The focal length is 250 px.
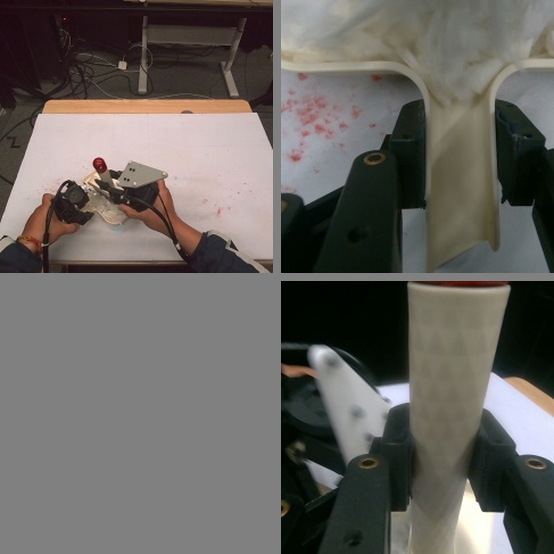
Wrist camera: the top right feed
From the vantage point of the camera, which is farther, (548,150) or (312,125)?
(312,125)

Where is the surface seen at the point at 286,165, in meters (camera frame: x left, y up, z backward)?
(0.058, -0.013, -0.117)

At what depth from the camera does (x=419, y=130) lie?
0.078 metres

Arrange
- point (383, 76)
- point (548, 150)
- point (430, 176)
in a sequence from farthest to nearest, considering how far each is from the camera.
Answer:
point (383, 76) > point (430, 176) > point (548, 150)

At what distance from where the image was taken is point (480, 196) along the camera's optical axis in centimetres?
9.5

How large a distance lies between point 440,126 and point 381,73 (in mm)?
31

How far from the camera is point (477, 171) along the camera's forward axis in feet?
0.315

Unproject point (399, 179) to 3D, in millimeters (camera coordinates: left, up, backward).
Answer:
(5, -12, -71)

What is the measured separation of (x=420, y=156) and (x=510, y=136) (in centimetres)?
2.8

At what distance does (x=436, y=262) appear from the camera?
3.61 inches

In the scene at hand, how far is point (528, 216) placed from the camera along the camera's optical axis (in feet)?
0.346

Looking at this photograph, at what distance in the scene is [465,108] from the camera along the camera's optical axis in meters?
0.097

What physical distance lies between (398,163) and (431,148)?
0.025m

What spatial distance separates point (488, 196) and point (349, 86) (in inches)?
2.98

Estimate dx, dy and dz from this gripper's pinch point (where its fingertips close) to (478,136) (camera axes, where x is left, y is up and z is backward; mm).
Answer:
(-7, -5, 10)

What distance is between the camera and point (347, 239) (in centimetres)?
4.9

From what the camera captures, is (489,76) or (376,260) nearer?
(376,260)

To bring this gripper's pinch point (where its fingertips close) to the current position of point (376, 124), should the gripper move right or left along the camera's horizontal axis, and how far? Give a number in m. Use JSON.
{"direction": "left", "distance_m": 0.035}

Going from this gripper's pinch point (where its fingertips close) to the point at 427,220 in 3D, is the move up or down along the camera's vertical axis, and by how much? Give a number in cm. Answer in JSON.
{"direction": "down", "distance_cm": 3.5}

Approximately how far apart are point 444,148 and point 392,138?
2.9cm

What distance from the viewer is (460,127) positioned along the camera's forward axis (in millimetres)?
97

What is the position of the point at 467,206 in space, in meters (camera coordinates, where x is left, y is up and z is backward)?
(-0.020, -0.027, -0.095)

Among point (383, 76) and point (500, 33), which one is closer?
point (500, 33)

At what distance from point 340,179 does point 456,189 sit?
0.053m

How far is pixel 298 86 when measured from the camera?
115mm

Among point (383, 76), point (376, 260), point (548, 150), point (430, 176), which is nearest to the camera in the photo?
point (376, 260)

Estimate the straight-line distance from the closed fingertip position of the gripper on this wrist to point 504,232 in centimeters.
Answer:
5.3
